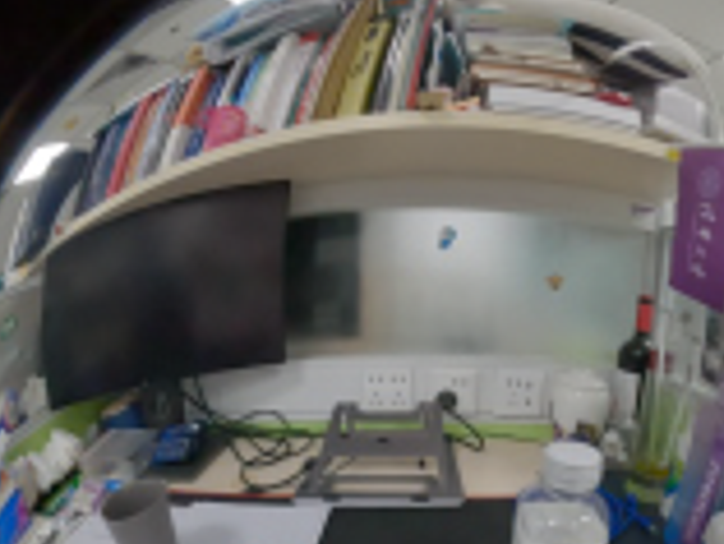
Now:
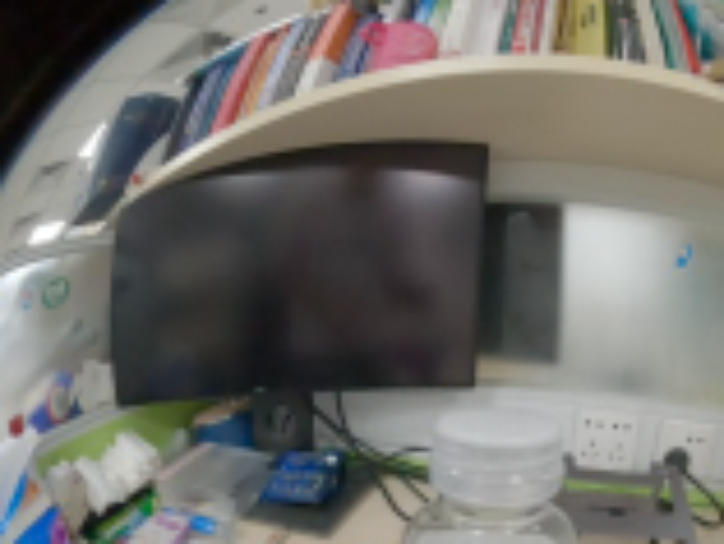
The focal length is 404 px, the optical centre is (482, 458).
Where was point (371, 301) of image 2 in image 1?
[212, 308]
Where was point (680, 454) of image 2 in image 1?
[449, 394]
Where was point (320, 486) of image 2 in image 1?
[187, 447]
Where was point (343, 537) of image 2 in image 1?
[203, 480]
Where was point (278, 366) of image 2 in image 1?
[156, 363]
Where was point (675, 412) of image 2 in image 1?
[444, 363]
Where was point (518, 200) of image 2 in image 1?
[317, 215]
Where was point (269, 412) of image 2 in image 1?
[153, 400]
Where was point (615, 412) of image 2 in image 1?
[392, 368]
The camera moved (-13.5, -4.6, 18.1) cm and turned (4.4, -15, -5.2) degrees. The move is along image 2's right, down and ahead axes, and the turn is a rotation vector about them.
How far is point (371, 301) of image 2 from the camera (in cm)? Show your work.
Match in image 1: (212, 308)
Lens distortion: too large to triangulate
Depth ≈ 43.8 cm
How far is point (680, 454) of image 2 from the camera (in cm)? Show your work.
Match in image 1: (449, 394)
Lens distortion: too large to triangulate
Depth ≈ 49.6 cm
